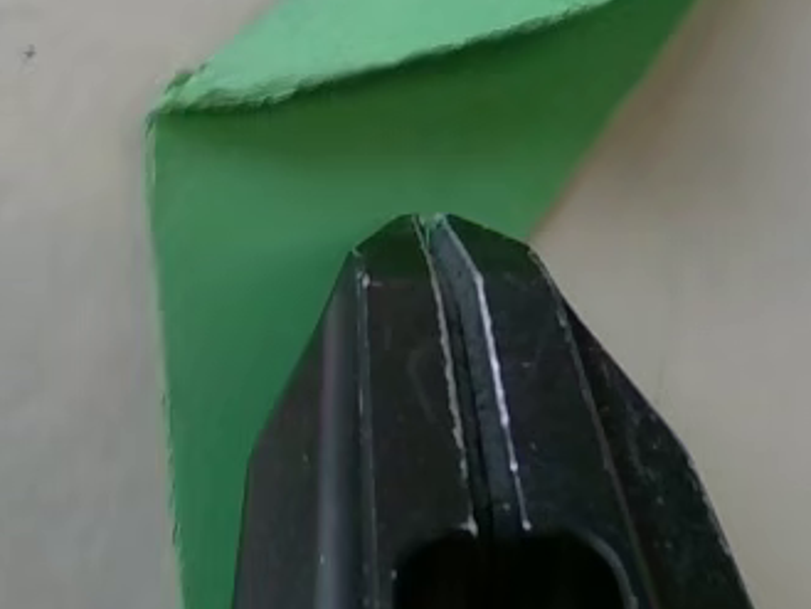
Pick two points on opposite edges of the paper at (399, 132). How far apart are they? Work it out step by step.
True size ~ 3.6 cm
Edge pixels: (251, 25), (531, 228)
Size in the image = sqrt((531 - 251)**2 + (228 - 25)**2) = 346 px
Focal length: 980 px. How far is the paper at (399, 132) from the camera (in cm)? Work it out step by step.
Distance = focal length * true size / size in the image = 980 * 3.6 / 346 = 10.2 cm
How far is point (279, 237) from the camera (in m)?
0.093
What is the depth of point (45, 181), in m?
0.096
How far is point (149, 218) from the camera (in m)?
0.094
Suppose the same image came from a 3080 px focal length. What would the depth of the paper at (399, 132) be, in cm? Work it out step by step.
Distance = focal length * true size / size in the image = 3080 * 3.6 / 346 = 32.0 cm
